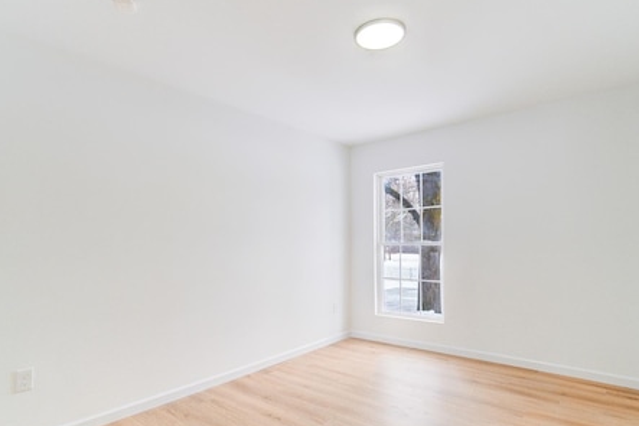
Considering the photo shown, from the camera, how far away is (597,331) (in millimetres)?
3030

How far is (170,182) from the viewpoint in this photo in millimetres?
2965

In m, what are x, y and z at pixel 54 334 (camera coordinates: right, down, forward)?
(-1.61, 0.74, 2.30)

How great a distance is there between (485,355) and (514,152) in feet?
6.50

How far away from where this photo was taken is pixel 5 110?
2.27 metres

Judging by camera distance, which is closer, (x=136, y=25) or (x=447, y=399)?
(x=136, y=25)

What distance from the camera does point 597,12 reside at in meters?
2.12

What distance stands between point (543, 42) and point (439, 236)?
83.9 inches

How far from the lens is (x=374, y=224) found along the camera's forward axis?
462 cm

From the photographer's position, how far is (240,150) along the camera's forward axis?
3521mm

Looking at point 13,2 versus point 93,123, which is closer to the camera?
point 13,2

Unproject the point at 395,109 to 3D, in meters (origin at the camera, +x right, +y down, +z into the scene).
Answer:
(0.71, -0.94, 3.55)

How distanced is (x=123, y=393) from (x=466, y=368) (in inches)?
112

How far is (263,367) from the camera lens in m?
3.52

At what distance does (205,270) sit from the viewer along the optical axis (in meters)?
3.14

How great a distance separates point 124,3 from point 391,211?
3.33 m

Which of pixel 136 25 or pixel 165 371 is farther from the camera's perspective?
pixel 165 371

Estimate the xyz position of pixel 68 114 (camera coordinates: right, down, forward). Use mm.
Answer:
(-1582, -608, 2500)

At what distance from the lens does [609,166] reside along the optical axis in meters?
3.08

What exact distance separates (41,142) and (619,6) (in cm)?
336

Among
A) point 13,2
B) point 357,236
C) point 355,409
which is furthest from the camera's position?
point 357,236

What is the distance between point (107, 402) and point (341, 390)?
1662mm

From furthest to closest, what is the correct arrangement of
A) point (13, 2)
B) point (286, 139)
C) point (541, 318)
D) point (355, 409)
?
1. point (286, 139)
2. point (541, 318)
3. point (355, 409)
4. point (13, 2)
